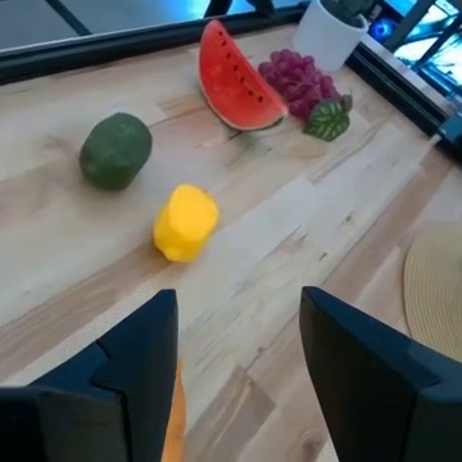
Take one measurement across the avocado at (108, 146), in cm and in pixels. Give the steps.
Physical size ≈ 4.7 cm
Opposite edges: (90, 134), (140, 168)
Apparent size = √((140 - 90)² + (168 - 134)²) = 60 px
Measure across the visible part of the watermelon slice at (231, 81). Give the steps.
Physical size ≈ 6.3 cm
Opposite edges: (207, 101), (250, 67)
Apparent size = √((250 - 207)² + (101 - 67)²) = 55 px
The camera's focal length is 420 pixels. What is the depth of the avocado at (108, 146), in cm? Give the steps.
Depth = focal length · physical size / apparent size = 420 · 4.7 / 60 = 32.9 cm
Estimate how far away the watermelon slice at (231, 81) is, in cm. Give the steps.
Depth = focal length · physical size / apparent size = 420 · 6.3 / 55 = 48.1 cm
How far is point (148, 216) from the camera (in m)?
0.357
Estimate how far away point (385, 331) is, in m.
0.079
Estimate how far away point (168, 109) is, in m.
0.449
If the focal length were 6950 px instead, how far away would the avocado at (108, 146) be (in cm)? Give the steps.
Depth = focal length · physical size / apparent size = 6950 · 4.7 / 60 = 544.4 cm
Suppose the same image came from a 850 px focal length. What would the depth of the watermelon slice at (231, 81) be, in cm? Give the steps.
Depth = focal length · physical size / apparent size = 850 · 6.3 / 55 = 97.4 cm
